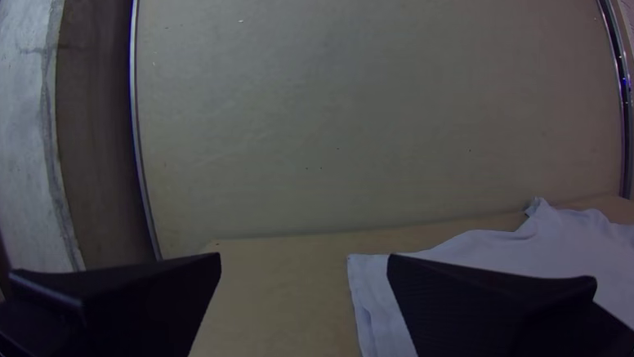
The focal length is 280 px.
Prompt: depth check: the surface at x=162, y=77 beyond the surface at x=434, y=337?
Response: yes

Prompt: Is it more than 1000 millimeters from the camera to the surface at x=206, y=217?
Response: no

Prompt: Along the viewing direction, how far away is the surface at x=331, y=113 (millimetres)?
Response: about 548 millimeters

